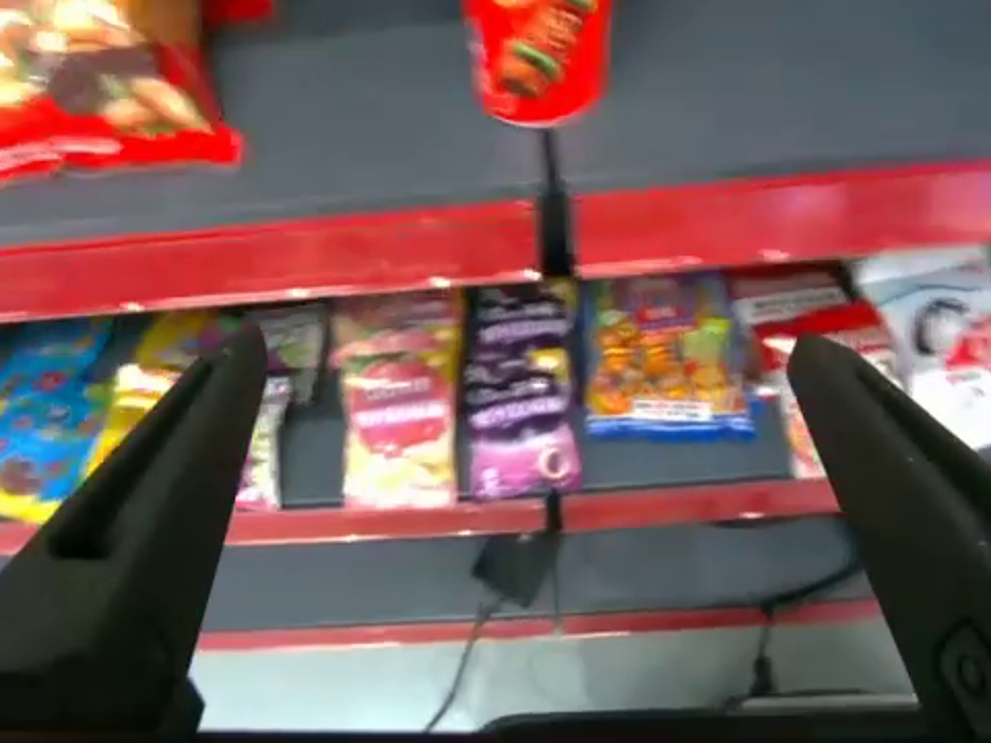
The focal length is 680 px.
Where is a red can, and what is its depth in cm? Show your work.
Position in the image: (539, 38)
Edges: (475, 62), (605, 62)
Size in the image = 605 - 475 = 130 px
Physical size ≈ 6.1 cm
Distance = focal length × physical size / size in the image = 680 × 6.1 / 130 = 31.9 cm
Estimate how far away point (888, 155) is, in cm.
30.2
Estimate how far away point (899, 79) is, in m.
0.326
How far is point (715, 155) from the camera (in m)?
0.311
